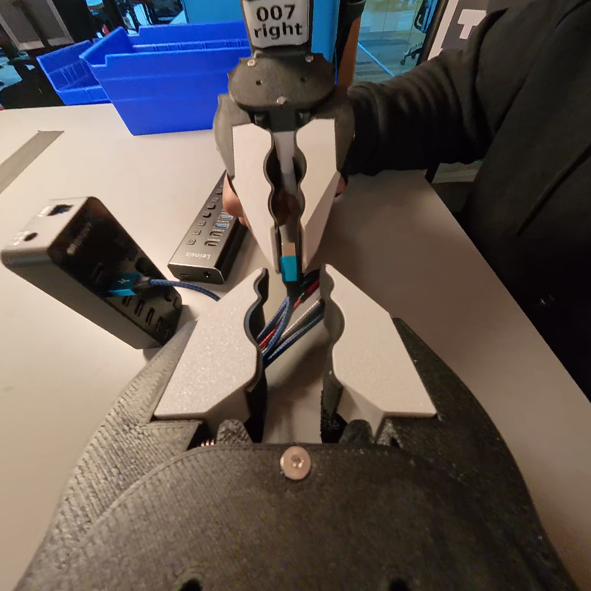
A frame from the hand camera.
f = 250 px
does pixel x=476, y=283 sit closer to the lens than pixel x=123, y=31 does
Yes

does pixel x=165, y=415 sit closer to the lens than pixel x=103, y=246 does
Yes

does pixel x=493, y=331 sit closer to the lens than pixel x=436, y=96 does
Yes

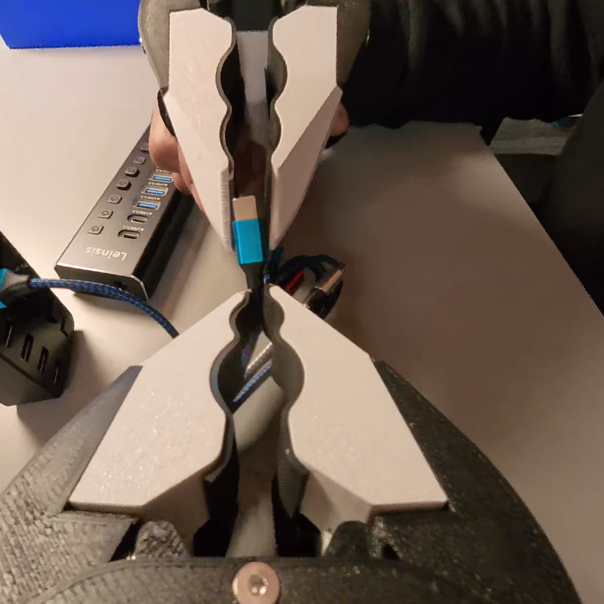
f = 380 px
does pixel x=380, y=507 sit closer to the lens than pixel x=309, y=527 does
Yes

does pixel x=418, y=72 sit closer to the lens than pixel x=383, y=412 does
No

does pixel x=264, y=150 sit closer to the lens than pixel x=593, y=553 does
No

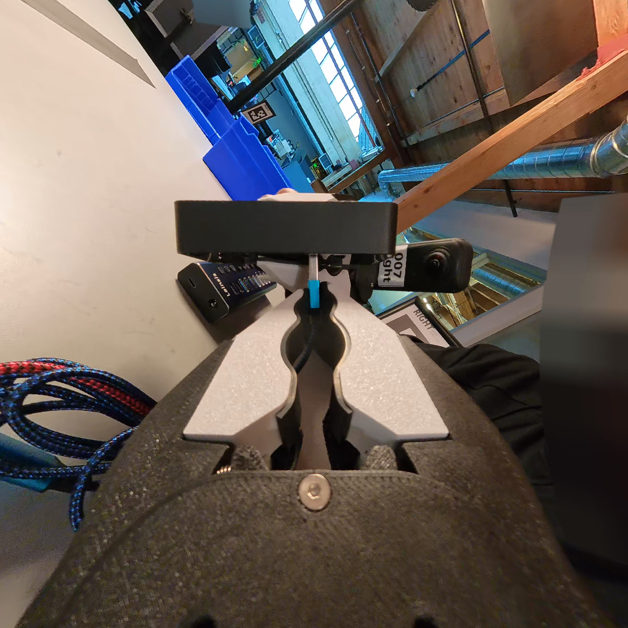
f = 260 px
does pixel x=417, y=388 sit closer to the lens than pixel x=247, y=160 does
Yes

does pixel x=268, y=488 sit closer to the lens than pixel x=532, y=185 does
Yes

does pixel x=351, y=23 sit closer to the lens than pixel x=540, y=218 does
No

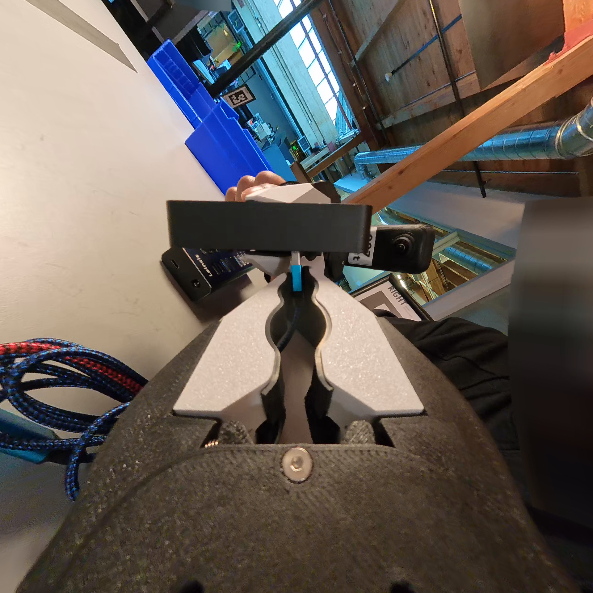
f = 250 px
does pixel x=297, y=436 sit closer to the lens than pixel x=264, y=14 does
Yes

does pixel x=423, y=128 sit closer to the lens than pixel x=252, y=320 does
No

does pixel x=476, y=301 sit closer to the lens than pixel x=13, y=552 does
No

